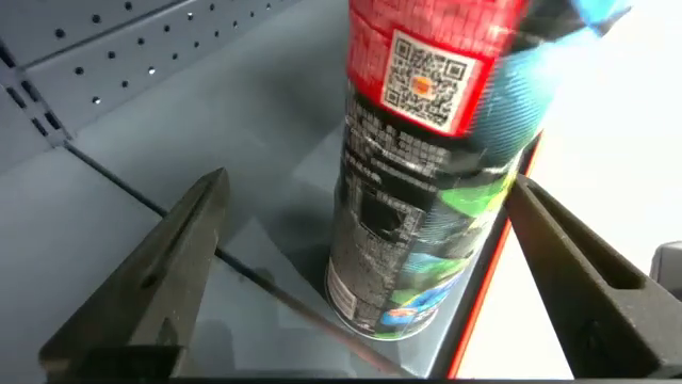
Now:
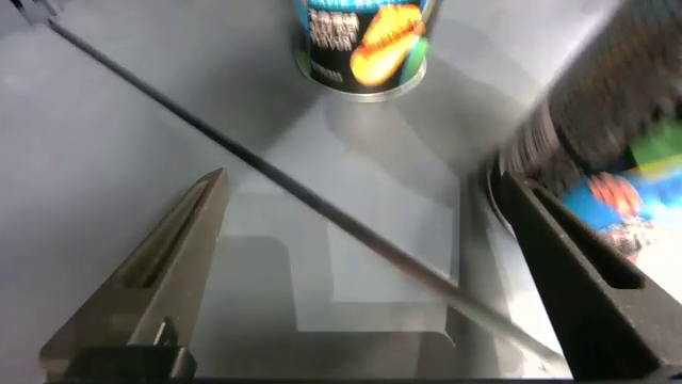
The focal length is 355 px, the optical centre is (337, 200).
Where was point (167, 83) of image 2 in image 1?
[154, 191]
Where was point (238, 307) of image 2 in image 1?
[200, 361]
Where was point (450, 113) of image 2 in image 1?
hidden
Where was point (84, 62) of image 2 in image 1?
[91, 175]
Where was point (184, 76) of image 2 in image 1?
[167, 185]
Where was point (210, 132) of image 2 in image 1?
hidden
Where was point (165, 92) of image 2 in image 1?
[152, 198]
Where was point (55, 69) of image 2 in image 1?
[69, 181]
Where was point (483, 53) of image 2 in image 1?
hidden
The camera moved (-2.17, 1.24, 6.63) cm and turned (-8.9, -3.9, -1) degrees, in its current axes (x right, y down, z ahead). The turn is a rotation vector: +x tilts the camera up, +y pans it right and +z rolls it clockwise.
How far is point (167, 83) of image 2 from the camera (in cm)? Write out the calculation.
In image 1: (154, 191)
Lens distortion: small
Corrected for the turn = (154, 191) rotated by (8.9, 3.9, 1) degrees = (182, 133)
Disparity in y = 133 - 83 = 50 px
Pixels from centre = 133 - 200 = -67 px
Depth = (focal length * move down - pixels from centre * move ahead) / disparity = (355 * 1.24 - (-67) * 6.63) / 50 = (440.2 - (-444.21)) / 50 = 884.41 / 50 = 17.7 cm
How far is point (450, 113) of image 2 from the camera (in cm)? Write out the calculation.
In image 1: hidden, so can't triangulate
Depth ≈ 17.0 cm
